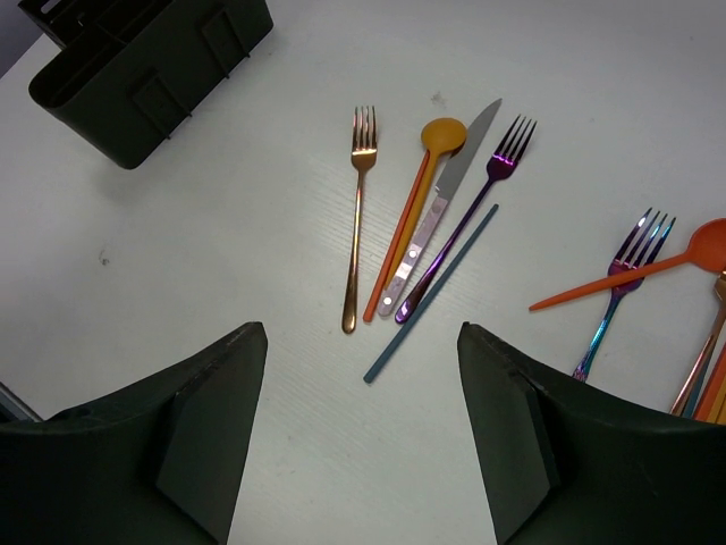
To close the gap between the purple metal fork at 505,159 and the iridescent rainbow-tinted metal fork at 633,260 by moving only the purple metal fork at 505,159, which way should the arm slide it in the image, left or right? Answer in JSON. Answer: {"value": "right"}
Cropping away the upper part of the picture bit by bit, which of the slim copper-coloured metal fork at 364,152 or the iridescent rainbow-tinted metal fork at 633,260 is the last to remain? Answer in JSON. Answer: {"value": "the iridescent rainbow-tinted metal fork"}
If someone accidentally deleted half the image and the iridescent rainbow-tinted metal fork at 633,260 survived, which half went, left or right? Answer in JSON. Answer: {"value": "left"}
